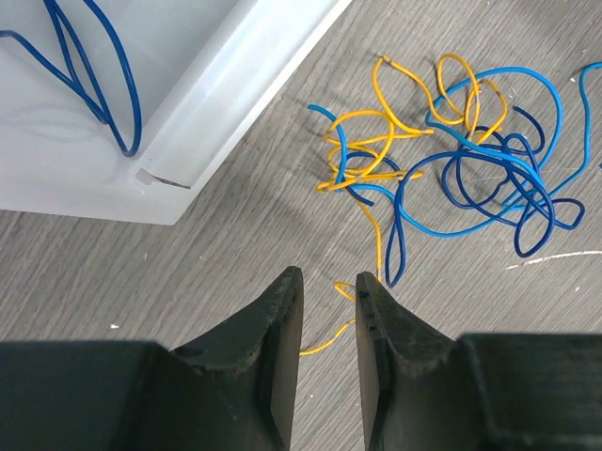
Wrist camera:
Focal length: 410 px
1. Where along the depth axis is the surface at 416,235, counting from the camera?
199 millimetres
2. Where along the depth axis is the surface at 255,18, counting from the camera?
110 millimetres
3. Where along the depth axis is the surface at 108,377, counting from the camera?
34 millimetres
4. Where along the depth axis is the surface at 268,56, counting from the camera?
120 millimetres
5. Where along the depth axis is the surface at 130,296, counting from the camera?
181 millimetres
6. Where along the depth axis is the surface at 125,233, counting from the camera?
170 millimetres
